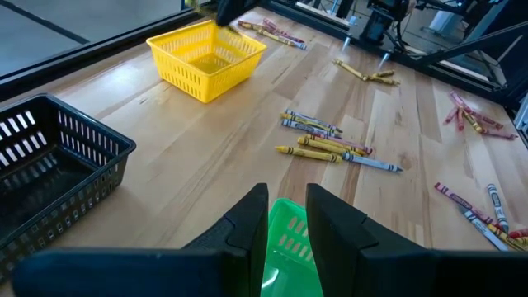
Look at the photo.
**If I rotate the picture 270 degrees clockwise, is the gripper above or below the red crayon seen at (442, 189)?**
below

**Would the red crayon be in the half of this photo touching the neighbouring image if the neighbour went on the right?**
yes

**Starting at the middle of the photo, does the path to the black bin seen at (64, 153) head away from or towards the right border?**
away from

